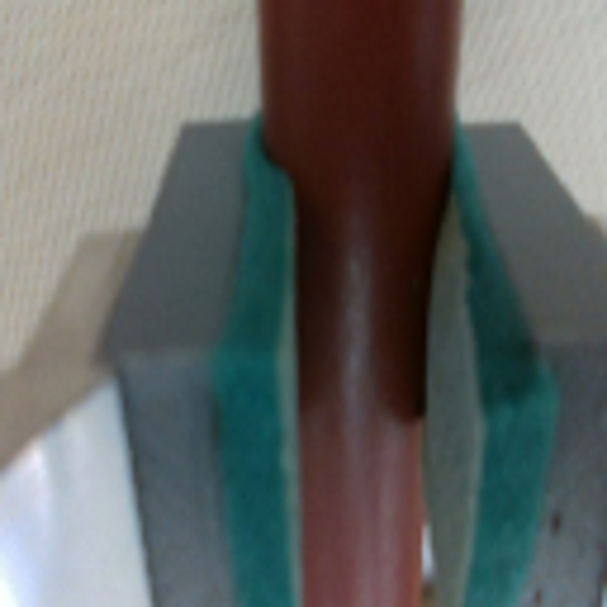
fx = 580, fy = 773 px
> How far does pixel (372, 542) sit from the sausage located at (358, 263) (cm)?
In the real scene, the sausage located at (358, 263) and pixel (372, 542) are separated by 4 cm, point to point.
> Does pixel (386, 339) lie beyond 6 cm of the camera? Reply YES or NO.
YES.
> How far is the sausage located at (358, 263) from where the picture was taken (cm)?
In camera coordinates, the sausage located at (358, 263) has a depth of 8 cm.
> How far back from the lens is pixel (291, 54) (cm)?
Looking through the camera, pixel (291, 54) is about 7 cm away.
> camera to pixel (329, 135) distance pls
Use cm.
Pixel (329, 135) lies at roughly 7 cm from the camera.
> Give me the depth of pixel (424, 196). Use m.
Pixel (424, 196) sits 0.08 m from the camera.
